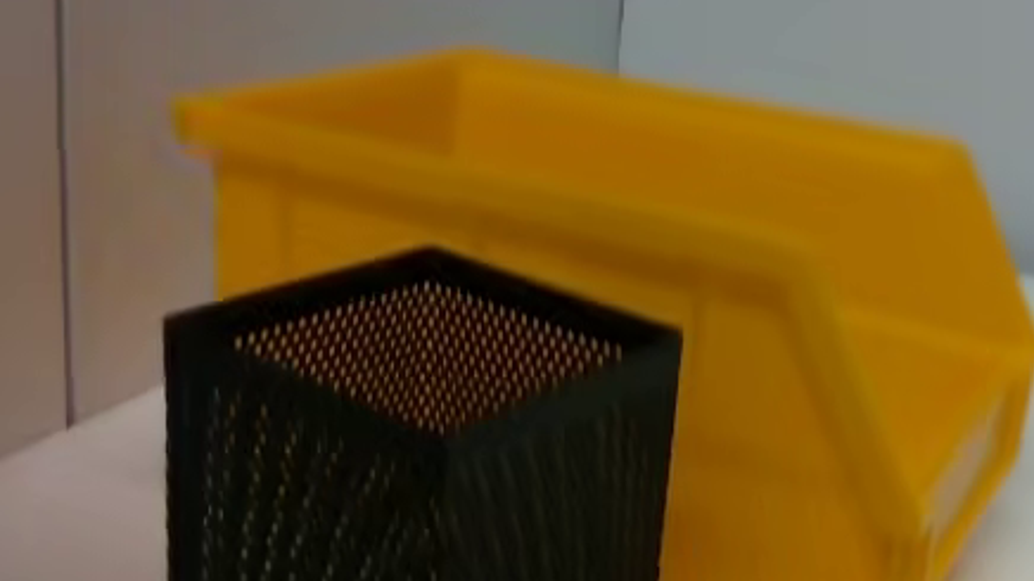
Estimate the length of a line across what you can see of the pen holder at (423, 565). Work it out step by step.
Actual span ≈ 10.6 cm
Edge pixels: (169, 540), (660, 540)
Span in pixels = 660 − 169 = 491 px
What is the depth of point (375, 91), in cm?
49.2
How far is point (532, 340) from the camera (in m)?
0.34
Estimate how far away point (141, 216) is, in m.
0.49
